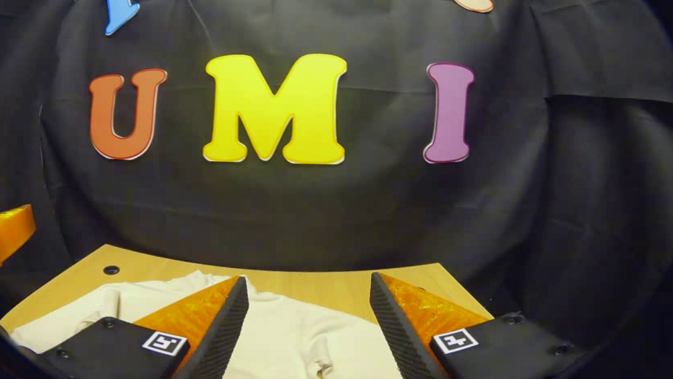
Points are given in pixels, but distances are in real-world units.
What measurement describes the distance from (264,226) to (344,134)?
346 mm

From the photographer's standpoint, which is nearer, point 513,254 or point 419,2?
point 419,2

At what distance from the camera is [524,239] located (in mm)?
793

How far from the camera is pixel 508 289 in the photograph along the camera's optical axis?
0.819 metres

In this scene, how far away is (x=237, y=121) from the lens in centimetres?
59.1

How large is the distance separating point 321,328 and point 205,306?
17.91 inches

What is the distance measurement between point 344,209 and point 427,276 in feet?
1.108

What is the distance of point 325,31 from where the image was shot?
56.9 centimetres

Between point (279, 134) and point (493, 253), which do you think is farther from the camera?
point (493, 253)

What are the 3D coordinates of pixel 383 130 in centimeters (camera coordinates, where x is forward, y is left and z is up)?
(64.0, -12.2, 16.7)

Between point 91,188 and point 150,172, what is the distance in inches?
11.56

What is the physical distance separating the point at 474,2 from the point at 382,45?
451mm

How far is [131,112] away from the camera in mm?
535

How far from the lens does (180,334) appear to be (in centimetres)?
7.5

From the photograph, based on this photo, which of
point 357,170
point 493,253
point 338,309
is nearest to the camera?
point 338,309

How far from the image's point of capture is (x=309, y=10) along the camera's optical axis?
0.552m

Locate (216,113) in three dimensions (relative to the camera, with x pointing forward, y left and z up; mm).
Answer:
(580, 301, 213)

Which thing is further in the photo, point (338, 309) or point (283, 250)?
point (283, 250)

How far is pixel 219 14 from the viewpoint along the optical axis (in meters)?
0.516

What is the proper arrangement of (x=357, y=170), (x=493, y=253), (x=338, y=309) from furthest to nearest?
(x=493, y=253)
(x=357, y=170)
(x=338, y=309)

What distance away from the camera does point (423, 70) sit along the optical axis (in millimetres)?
612

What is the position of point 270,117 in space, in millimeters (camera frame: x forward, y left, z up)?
(597, 161, 197)

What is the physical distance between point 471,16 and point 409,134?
53.1 centimetres
